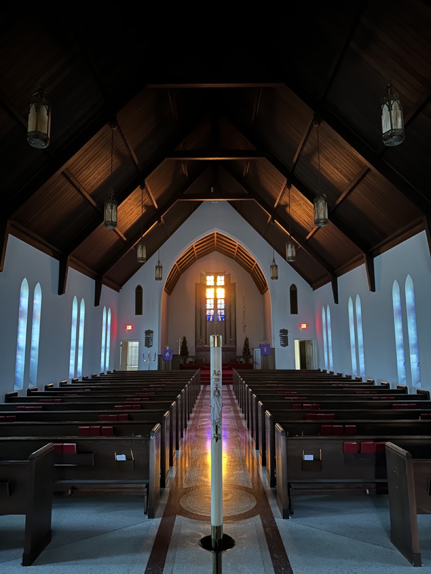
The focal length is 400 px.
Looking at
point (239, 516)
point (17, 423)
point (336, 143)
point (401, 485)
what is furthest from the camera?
point (336, 143)

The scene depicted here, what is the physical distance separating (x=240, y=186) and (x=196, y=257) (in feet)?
19.8

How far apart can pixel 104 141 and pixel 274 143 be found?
3810 mm

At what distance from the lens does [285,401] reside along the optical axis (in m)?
5.39

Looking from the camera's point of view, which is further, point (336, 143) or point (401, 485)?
point (336, 143)

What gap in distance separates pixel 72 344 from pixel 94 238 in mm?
2835

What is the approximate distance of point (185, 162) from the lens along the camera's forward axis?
11.7m

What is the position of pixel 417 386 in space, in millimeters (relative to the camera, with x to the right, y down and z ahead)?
(3873, 1908, 7676)

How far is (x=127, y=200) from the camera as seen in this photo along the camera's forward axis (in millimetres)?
10391

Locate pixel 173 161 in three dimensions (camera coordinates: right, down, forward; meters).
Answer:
(-1.15, -3.48, 11.06)

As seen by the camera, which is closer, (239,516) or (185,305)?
(239,516)

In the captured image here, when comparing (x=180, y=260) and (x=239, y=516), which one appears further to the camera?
(x=180, y=260)

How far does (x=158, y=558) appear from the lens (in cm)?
259

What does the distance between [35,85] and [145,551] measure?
553 cm

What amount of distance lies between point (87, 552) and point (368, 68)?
6.25 m

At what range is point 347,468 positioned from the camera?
3.34 metres

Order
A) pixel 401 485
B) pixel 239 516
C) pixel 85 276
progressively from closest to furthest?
pixel 401 485, pixel 239 516, pixel 85 276

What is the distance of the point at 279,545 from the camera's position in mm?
2775

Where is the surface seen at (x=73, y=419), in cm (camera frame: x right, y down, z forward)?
(-167, 156, 471)

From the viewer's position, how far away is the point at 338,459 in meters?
3.35

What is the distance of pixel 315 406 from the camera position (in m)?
5.16

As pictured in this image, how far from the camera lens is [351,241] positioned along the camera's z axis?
9.68 m

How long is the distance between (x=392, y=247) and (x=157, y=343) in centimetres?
970
